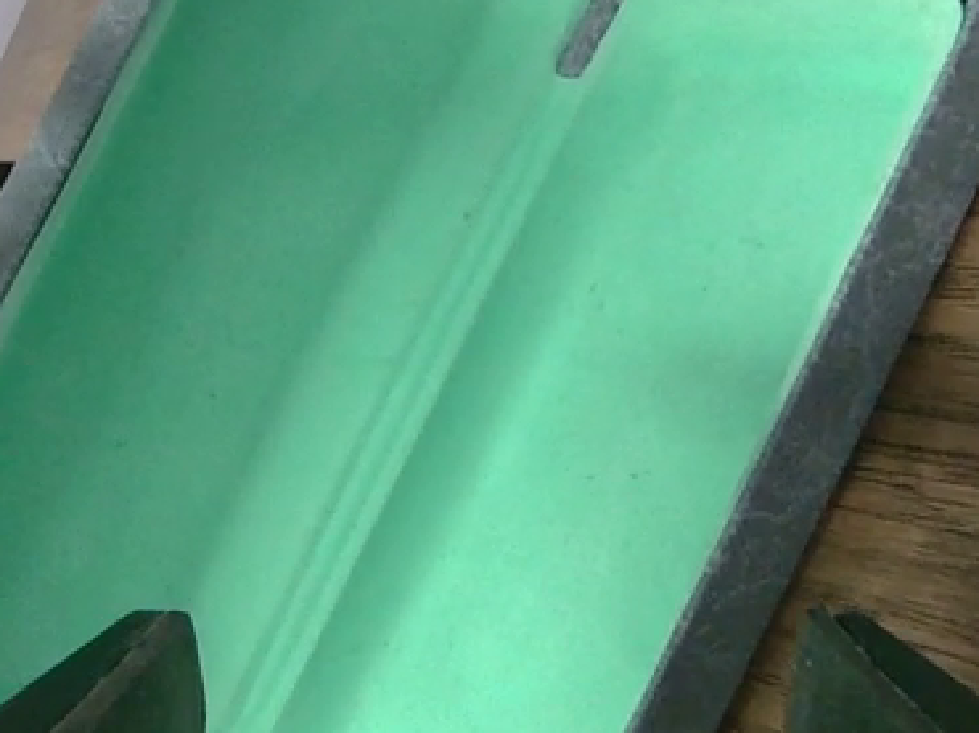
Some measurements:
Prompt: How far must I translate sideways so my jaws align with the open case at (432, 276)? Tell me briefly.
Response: Best guess: 1.0cm to the left.

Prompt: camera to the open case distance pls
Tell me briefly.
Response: 17.0cm, roughly.

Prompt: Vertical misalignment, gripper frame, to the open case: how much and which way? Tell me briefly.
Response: 0.3cm up in the wrist view.

